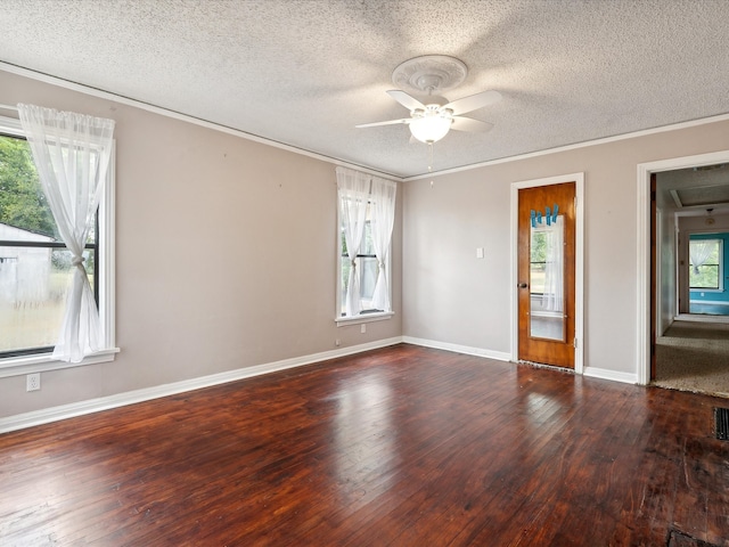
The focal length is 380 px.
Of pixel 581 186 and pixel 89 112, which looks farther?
pixel 581 186

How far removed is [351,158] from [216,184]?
75.6 inches

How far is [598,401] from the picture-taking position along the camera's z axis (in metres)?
3.53

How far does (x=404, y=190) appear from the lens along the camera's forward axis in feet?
20.4

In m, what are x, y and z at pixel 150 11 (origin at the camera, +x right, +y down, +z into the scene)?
(-1.24, -1.52, 2.21)

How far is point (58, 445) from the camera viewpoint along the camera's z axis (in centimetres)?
260

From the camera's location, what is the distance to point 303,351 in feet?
15.8

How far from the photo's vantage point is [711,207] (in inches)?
350

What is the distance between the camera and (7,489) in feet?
6.86

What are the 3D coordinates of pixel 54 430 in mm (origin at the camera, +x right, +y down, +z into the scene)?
(-2312, 1167, 2828)

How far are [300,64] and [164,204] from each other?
1855 mm

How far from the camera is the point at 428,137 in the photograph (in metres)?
2.91

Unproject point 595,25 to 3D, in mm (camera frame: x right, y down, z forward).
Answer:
(1399, -1502, 2303)

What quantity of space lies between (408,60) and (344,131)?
1.55 m

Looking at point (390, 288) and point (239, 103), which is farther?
point (390, 288)

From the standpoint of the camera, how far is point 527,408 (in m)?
3.34

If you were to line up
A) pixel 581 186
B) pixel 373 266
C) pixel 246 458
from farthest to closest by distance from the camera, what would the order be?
pixel 373 266
pixel 581 186
pixel 246 458

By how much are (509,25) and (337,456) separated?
2895 millimetres

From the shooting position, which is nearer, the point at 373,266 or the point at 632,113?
the point at 632,113

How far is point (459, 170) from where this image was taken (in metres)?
5.54

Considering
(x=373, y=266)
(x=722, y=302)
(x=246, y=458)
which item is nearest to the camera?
(x=246, y=458)

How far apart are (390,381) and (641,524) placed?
2.55 m

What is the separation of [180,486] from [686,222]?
13.4m
